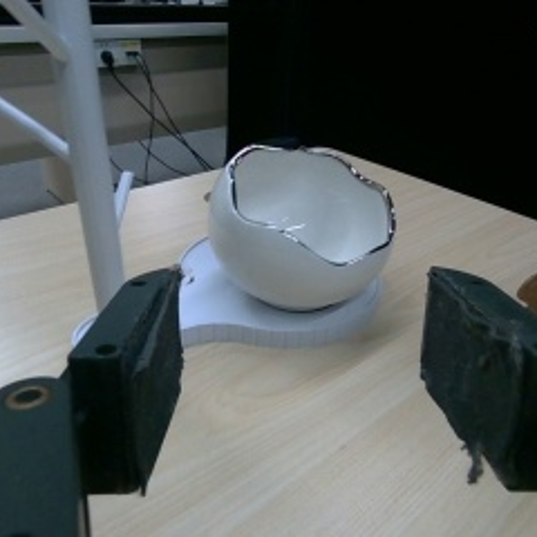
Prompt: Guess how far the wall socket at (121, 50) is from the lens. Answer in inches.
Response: Roughly 61.6 inches.

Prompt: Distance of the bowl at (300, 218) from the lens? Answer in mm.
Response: Roughly 402 millimeters.

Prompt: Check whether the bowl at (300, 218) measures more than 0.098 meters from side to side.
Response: Yes.

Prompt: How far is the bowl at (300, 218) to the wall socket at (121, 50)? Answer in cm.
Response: Roughly 142.9 centimeters.

